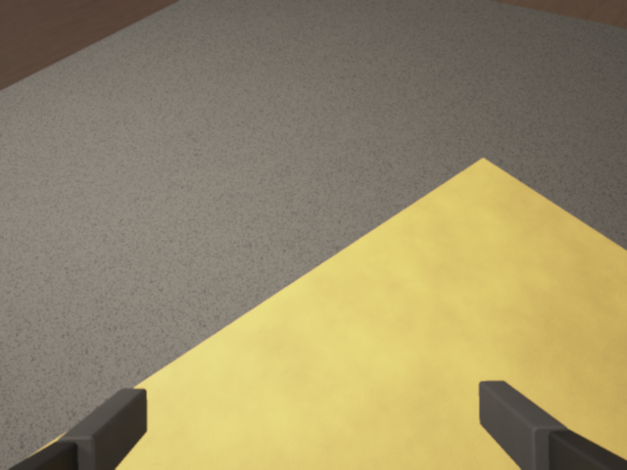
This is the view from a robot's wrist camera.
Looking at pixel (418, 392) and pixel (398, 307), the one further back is pixel (398, 307).
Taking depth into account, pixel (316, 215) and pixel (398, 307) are 4.3 inches apart.
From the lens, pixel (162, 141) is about 15.5 inches away.
